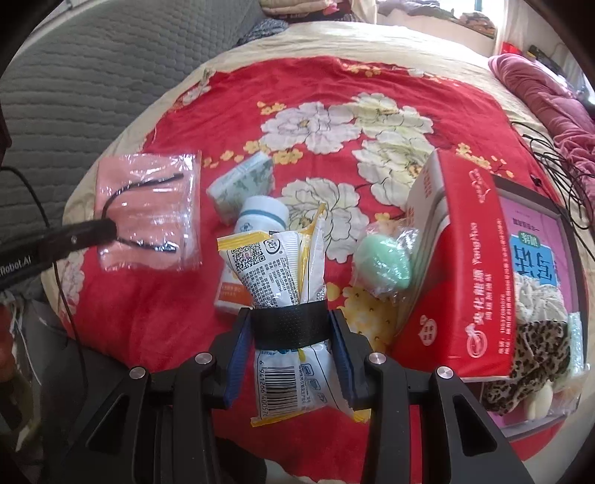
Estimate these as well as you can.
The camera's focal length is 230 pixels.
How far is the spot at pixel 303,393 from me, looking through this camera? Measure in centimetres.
9.2
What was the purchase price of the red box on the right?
The price of the red box cannot be determined from the photo.
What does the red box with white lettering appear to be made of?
Printed cardboard
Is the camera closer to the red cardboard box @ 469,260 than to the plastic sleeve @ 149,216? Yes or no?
Yes
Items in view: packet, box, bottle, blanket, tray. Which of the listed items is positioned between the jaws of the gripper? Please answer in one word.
Packet
